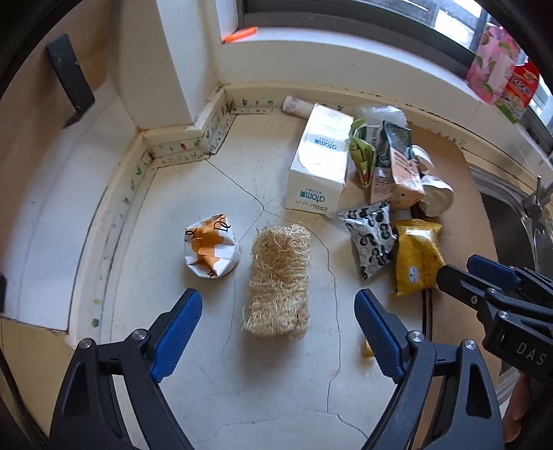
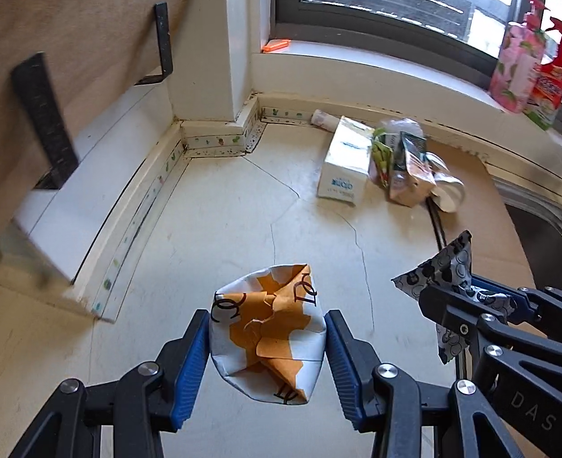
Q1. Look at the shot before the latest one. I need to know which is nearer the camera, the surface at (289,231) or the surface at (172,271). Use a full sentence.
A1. Between the surface at (172,271) and the surface at (289,231), the nearer to the camera turns out to be the surface at (289,231).

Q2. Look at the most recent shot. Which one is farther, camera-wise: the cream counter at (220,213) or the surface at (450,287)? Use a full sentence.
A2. Of the pair the cream counter at (220,213) and the surface at (450,287), the one farther out is the cream counter at (220,213).

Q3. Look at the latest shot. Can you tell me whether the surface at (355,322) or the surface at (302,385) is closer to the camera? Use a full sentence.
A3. When the surface at (355,322) and the surface at (302,385) are compared by distance to the camera, the closer is the surface at (302,385).

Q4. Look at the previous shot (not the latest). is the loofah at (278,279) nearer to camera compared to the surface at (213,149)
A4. yes

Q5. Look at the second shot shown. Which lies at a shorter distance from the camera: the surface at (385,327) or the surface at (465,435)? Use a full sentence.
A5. Weighing the surface at (385,327) against the surface at (465,435) for camera distance, the nearer is the surface at (465,435).

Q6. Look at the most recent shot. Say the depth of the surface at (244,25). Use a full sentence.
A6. The distance from the camera to the surface at (244,25) is 30.3 cm.

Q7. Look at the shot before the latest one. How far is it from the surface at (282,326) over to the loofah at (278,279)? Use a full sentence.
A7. The distance from the surface at (282,326) to the loofah at (278,279) is 3.3 cm.

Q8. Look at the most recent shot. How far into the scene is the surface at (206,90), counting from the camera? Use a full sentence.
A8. In camera coordinates, the surface at (206,90) has a depth of 32.0 cm.

